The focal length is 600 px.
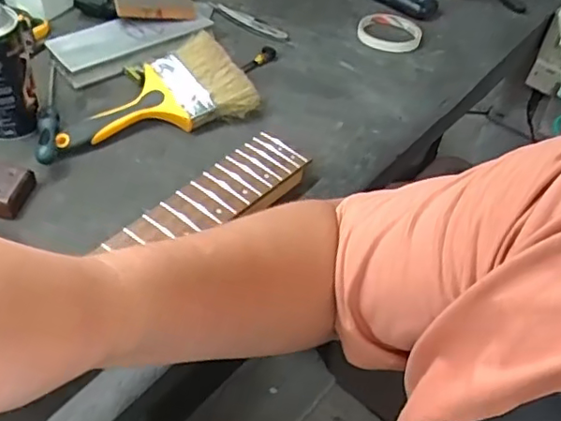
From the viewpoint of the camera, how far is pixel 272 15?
2.742 ft

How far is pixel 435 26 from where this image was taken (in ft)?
2.749

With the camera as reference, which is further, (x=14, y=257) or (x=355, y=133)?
(x=355, y=133)

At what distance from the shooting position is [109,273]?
0.829ft

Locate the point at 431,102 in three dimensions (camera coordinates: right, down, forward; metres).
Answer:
(0.186, -0.133, 0.735)

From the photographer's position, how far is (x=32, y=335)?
7.88 inches

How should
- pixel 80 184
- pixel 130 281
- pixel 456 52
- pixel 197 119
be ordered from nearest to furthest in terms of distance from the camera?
pixel 130 281 < pixel 80 184 < pixel 197 119 < pixel 456 52

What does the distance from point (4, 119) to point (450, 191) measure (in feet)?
1.560

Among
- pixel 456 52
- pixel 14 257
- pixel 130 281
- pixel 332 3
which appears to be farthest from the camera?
pixel 332 3

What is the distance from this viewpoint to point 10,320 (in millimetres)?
194

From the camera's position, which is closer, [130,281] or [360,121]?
[130,281]

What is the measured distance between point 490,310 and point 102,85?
0.556m

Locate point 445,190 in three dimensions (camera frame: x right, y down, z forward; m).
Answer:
(0.099, -0.012, 0.358)

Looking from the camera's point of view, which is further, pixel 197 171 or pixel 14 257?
pixel 197 171

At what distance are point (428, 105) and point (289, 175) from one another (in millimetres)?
243

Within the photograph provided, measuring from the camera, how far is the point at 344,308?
39.4cm

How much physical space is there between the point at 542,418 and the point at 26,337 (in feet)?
0.686

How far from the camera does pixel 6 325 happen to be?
7.57 inches

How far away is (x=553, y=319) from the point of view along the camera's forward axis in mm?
262

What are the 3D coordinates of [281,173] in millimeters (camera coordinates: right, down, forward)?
(1, -36, 592)

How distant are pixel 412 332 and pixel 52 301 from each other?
225 mm

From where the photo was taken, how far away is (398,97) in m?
0.734

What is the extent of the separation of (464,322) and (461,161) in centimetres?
96.5
